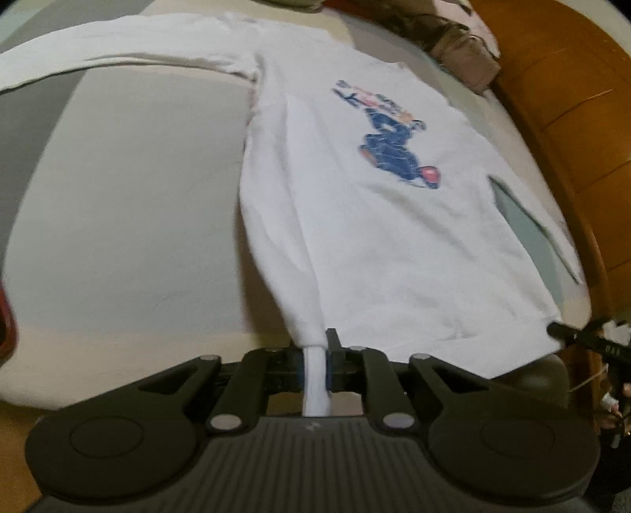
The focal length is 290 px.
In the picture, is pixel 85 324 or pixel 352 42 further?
pixel 352 42

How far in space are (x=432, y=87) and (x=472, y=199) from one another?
31.7 centimetres

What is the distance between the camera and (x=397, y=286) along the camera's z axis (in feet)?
0.702

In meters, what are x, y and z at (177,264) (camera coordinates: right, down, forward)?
(-0.077, -0.001, 0.155)

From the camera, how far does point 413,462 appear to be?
0.155 feet

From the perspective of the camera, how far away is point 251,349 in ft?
0.523

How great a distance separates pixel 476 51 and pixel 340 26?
454mm

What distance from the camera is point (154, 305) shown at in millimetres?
143

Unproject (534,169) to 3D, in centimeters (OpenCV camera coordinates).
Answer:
(65.9, -28.4, 65.4)

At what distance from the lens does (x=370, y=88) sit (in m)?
0.340

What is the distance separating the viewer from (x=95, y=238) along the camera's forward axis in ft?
0.449

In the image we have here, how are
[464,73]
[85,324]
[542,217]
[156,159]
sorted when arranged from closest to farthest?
[85,324], [156,159], [542,217], [464,73]

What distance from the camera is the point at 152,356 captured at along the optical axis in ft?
0.438

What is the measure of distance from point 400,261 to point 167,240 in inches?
6.68

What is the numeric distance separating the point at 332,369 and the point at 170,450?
2.68 inches

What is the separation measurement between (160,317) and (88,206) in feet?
0.280

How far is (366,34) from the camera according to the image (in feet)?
1.505

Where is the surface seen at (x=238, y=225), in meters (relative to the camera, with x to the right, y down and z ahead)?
(-0.046, -0.025, 0.178)

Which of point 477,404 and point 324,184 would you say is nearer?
point 477,404

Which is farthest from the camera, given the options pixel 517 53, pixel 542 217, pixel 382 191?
pixel 517 53

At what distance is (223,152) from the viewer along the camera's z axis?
7.61 inches

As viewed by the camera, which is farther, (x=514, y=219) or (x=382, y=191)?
(x=514, y=219)

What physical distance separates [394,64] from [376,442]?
55.8 centimetres
